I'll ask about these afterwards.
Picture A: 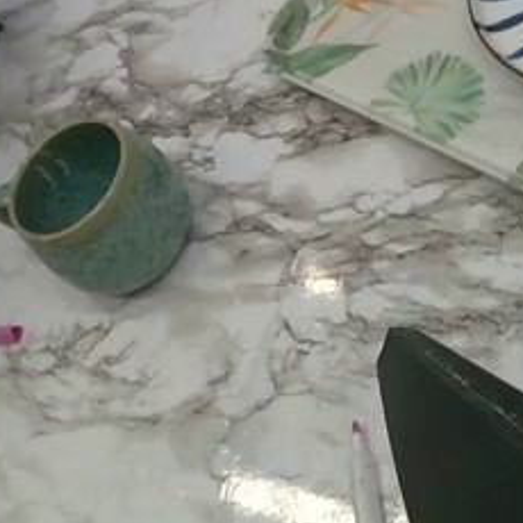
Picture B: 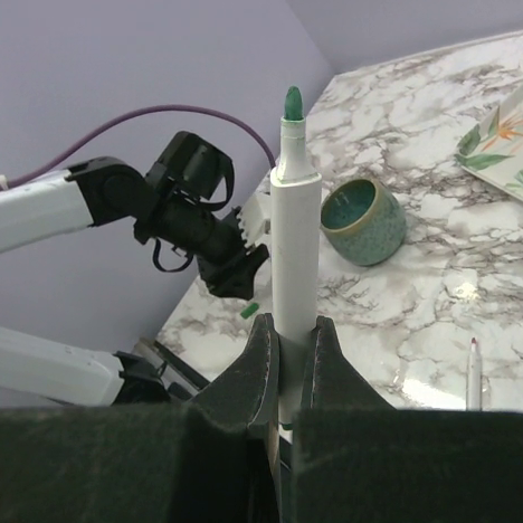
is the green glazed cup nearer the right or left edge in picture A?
left
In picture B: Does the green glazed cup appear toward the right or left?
right
